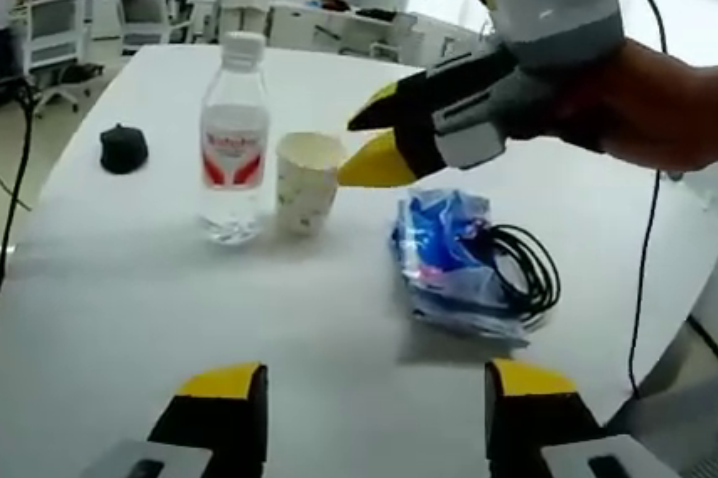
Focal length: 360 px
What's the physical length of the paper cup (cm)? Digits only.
10.0

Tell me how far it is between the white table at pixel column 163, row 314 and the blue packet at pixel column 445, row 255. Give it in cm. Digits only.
24.3

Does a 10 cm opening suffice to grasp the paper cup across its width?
yep

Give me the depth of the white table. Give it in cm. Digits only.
22.1

